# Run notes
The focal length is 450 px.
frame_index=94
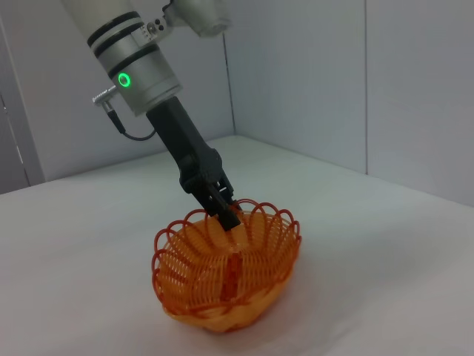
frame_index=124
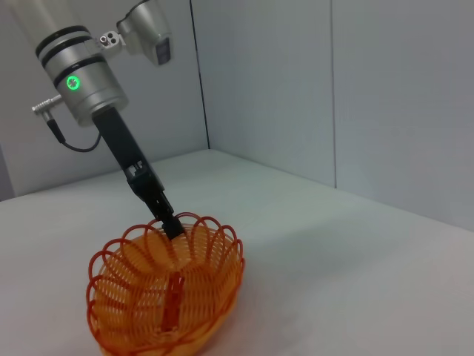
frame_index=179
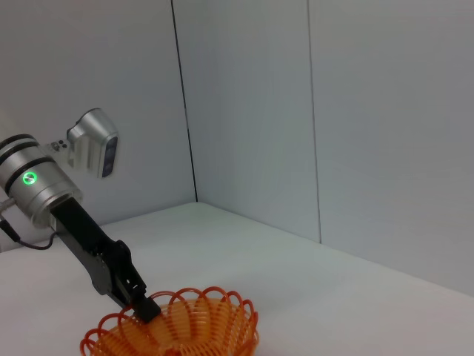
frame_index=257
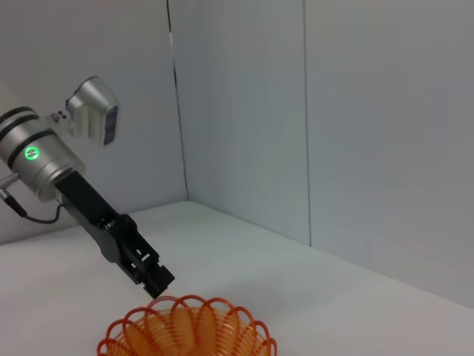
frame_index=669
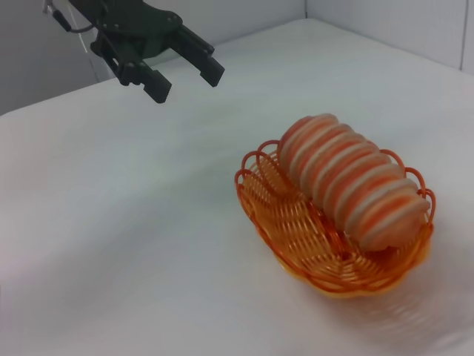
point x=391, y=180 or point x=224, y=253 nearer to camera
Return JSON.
{"result": "point x=391, y=180"}
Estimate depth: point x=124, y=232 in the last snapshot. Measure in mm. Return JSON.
{"result_mm": 415}
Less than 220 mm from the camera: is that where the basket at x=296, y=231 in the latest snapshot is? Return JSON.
{"result": false}
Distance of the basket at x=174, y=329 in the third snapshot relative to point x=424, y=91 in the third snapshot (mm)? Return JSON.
{"result_mm": 350}
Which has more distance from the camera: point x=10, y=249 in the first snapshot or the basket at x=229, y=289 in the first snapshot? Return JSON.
{"result": "point x=10, y=249 in the first snapshot"}
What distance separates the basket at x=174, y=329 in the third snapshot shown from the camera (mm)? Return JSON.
{"result_mm": 435}
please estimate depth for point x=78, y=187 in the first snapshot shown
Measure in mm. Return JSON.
{"result_mm": 755}
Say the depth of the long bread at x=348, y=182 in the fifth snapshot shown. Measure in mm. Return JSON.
{"result_mm": 322}
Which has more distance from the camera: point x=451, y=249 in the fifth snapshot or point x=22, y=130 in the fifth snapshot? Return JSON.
{"result": "point x=22, y=130 in the fifth snapshot"}
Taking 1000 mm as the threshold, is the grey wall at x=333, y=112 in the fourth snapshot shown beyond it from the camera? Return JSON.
{"result": false}
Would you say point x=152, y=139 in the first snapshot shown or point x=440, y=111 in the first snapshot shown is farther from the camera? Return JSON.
{"result": "point x=152, y=139 in the first snapshot shown"}
